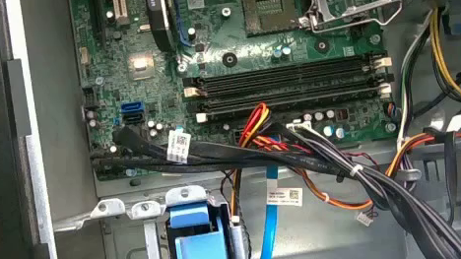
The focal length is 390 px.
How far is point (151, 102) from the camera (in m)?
0.309
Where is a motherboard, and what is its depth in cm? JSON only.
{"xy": [206, 19], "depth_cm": 31.3}
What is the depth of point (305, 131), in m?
0.274
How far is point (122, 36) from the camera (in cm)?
31.2
